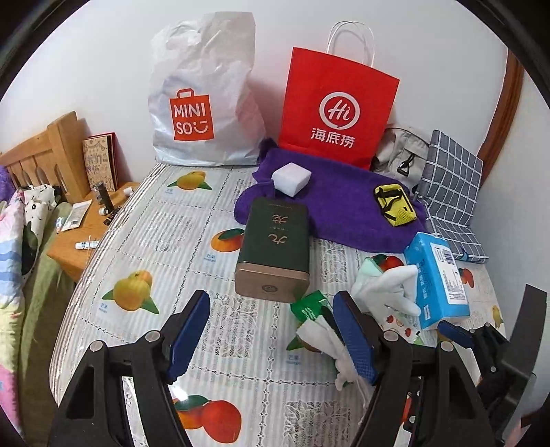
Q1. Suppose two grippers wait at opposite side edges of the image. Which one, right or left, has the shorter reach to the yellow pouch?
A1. right

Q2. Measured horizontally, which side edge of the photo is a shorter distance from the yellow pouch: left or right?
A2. right

